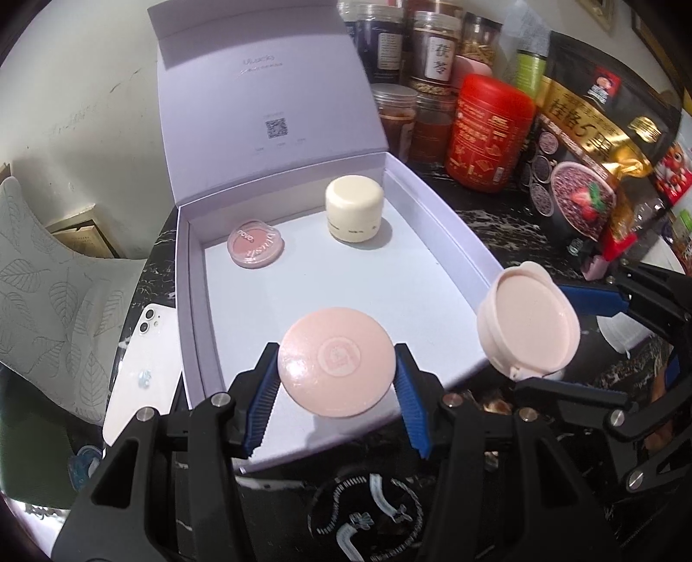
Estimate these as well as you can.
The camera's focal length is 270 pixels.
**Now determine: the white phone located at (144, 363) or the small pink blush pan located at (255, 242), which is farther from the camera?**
The small pink blush pan

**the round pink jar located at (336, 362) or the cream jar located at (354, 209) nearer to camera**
The round pink jar

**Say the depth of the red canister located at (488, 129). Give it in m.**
About 0.243 m

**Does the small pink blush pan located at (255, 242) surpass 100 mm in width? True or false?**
False

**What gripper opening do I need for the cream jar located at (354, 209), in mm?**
About 51 mm

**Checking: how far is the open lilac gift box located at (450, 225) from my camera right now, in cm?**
About 21.2 cm

